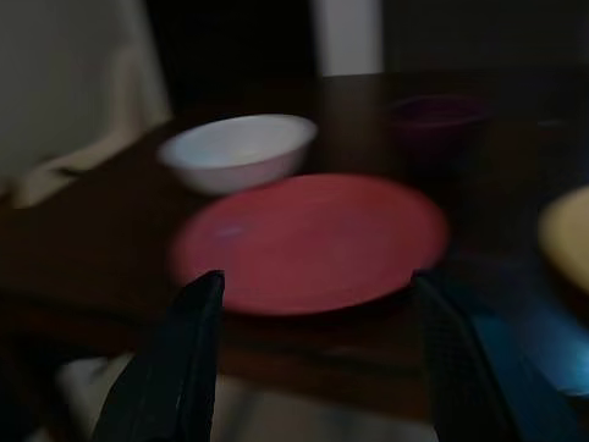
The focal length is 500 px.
Prompt: Estimate how far from the lens point column 467, row 387 is.
(A) 16.9 cm
(B) 3.8 cm
(C) 8.0 cm
(D) 1.8 cm
Response: (C) 8.0 cm

Prompt: Looking at this photo, what's the depth of point column 442, row 370?
(A) 19.7 cm
(B) 9.0 cm
Response: (B) 9.0 cm

Prompt: How far away from the viewer does point column 214, row 241 sit?
(A) 189.2 cm
(B) 114.1 cm
(C) 41.6 cm
(D) 68.9 cm
Response: (C) 41.6 cm

Prompt: Along the viewing direction, how far away is point column 365, row 354?
(A) 29.2 cm
(B) 50.3 cm
Response: (A) 29.2 cm

Prompt: Depth reading at point column 100, row 426?
(A) 3.2 cm
(B) 4.6 cm
(C) 6.6 cm
Response: (C) 6.6 cm

